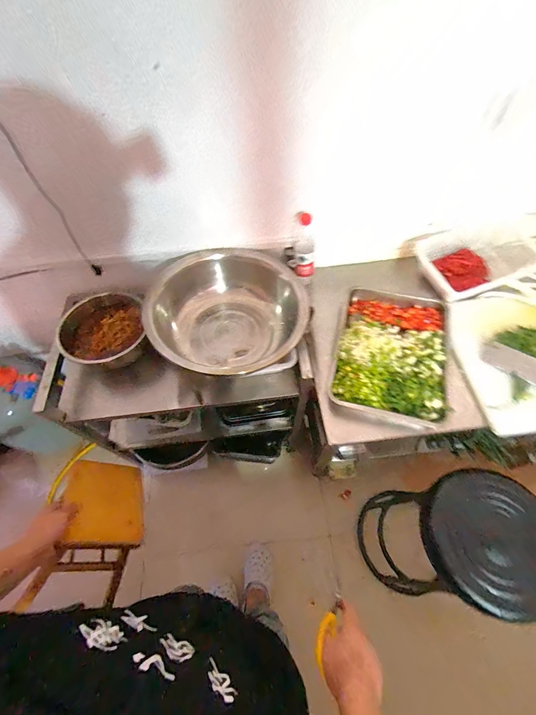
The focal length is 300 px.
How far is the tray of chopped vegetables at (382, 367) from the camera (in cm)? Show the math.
Edges: (390, 294), (390, 423)
Physical size ≈ 34.1 cm
Size in pixels = 423 - 294 = 129 px
Distance from the camera = focal length × physical size / size in pixels = 300 × 34.1 / 129 = 79.3 cm
